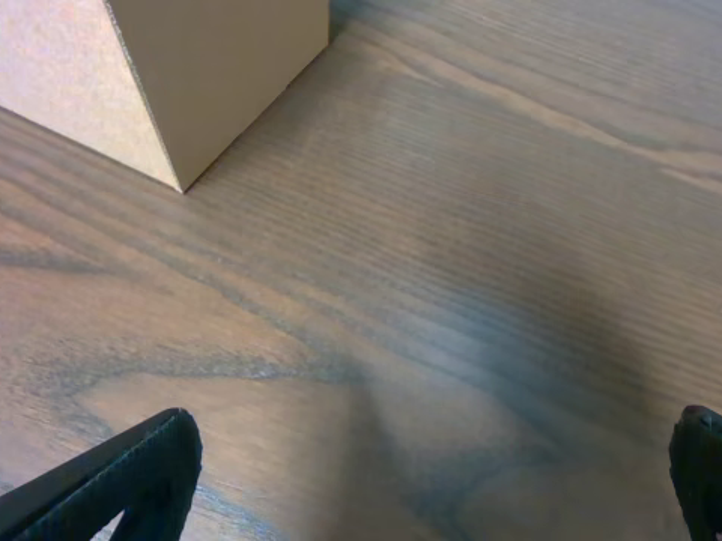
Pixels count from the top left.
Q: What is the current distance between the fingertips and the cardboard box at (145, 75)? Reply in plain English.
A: 0.165 metres in a straight line.
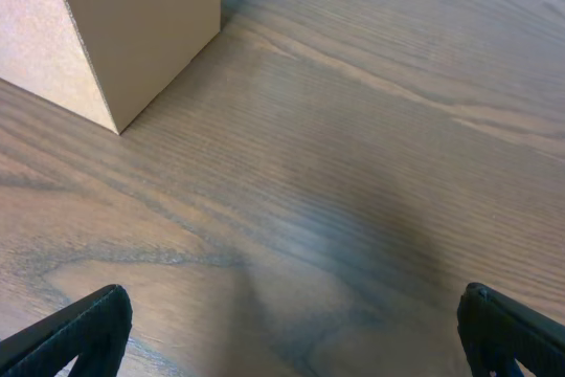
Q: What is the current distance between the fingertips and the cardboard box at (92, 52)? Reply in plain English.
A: 0.165 metres in a straight line.
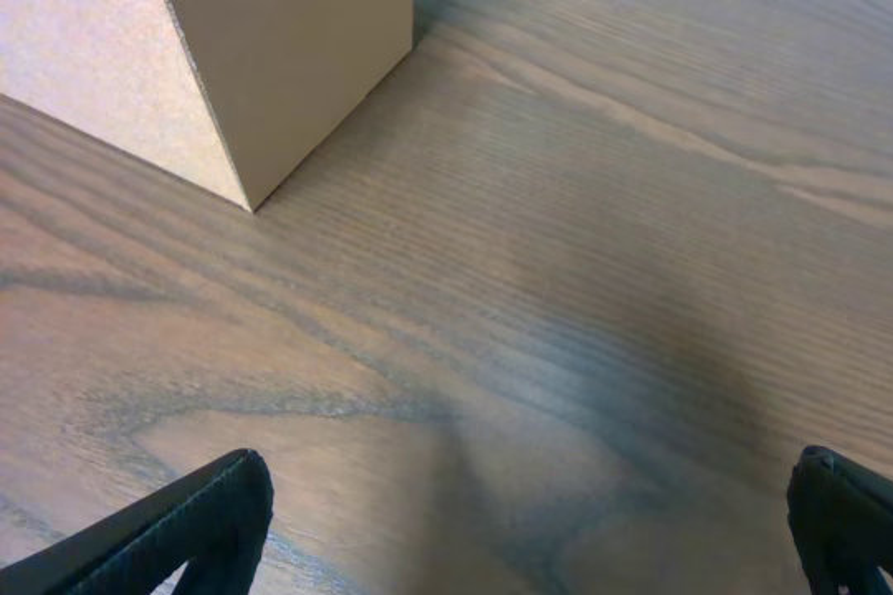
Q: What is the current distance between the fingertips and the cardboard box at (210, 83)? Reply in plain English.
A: 0.165 metres in a straight line.
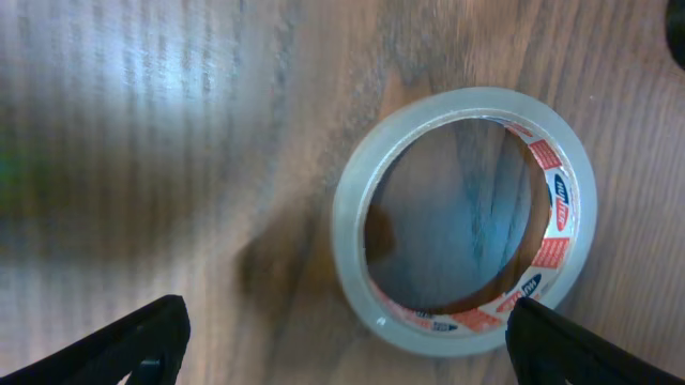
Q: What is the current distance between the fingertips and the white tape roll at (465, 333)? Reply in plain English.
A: 0.055 metres in a straight line.
